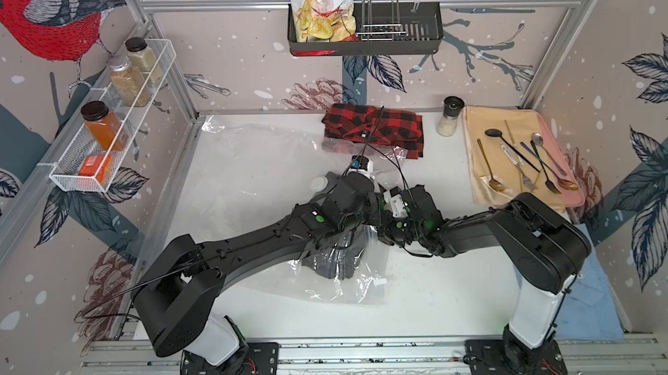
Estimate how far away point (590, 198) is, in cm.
97.0
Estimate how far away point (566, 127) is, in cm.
108.5
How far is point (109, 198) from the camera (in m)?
0.86
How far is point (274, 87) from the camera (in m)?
1.22
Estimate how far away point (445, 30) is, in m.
1.07
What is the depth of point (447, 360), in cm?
76.1
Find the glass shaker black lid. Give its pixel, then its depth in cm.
(449, 123), 113.7 cm
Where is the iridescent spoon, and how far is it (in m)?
(564, 183), 1.019 m
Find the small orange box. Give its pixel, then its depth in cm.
(94, 164), 68.7 cm
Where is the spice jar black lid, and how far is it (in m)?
(140, 55), 0.818 m
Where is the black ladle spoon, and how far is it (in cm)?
(493, 133), 116.0 cm
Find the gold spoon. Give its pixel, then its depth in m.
(495, 185), 1.018 m
